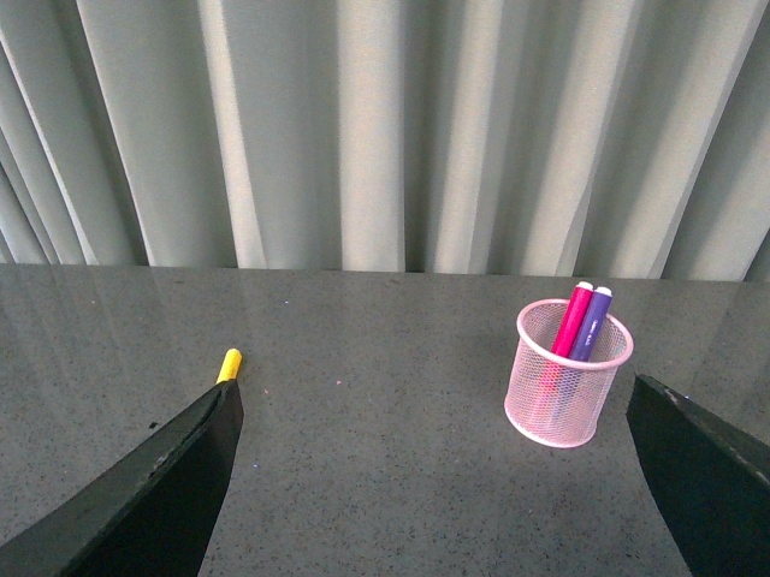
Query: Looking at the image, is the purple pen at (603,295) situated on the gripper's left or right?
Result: Right.
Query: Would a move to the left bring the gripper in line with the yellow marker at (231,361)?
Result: Yes.
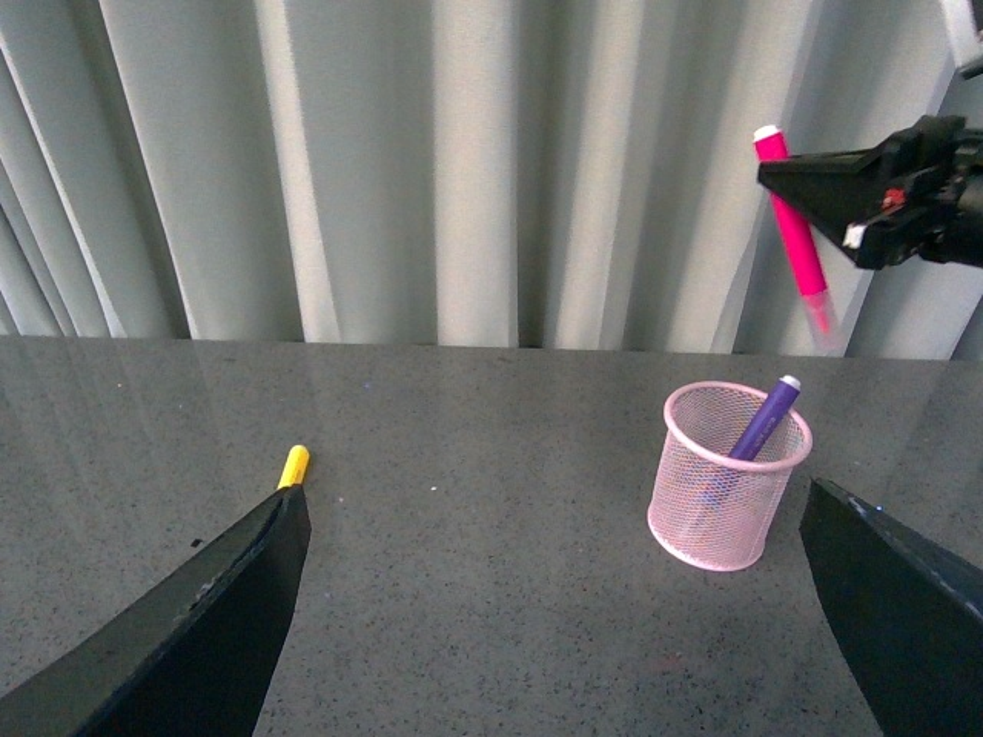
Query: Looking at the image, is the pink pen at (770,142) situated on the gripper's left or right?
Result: Right.
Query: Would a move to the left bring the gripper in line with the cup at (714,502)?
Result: No.
